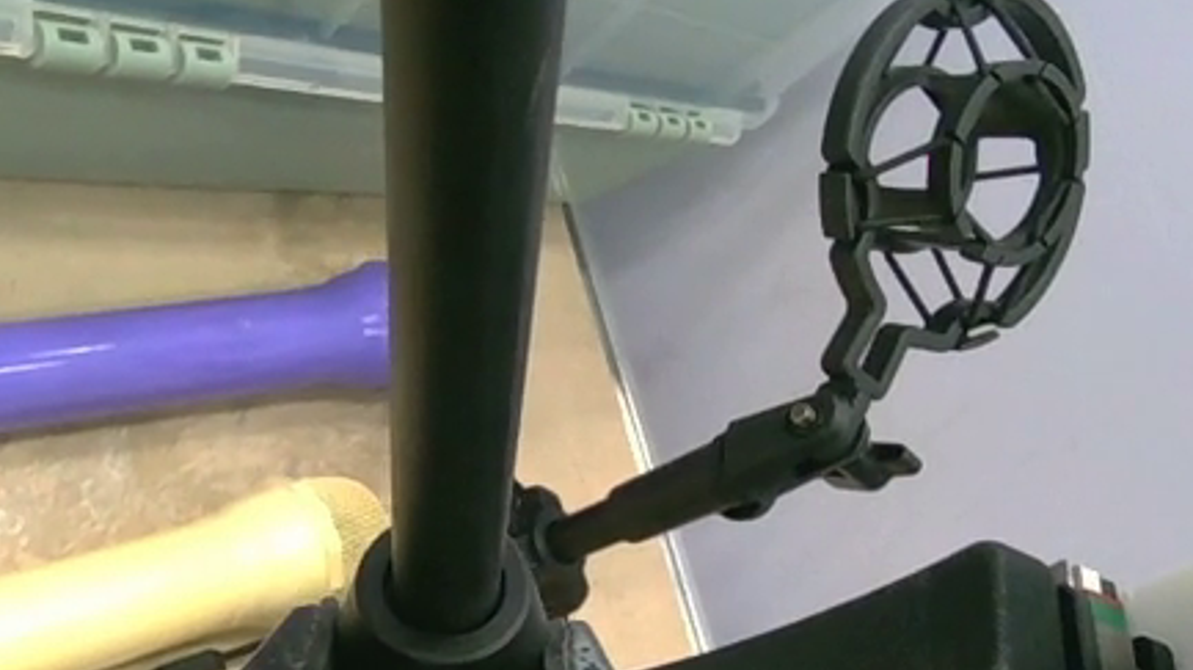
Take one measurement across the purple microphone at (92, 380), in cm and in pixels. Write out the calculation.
True span ≈ 3.2 cm
Edge pixels: (84, 316), (97, 420)
Span in the image = √((97 − 84)² + (420 − 316)²) = 105 px
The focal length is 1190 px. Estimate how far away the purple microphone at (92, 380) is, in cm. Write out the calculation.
Depth = focal length × true span ÷ span in the image = 1190 × 3.2 ÷ 105 = 36.3 cm
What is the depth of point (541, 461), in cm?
52.9
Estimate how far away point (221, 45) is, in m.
0.323
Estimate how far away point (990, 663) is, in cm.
14.8
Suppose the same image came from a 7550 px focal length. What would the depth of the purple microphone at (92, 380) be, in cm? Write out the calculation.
Depth = focal length × true span ÷ span in the image = 7550 × 3.2 ÷ 105 = 230.1 cm
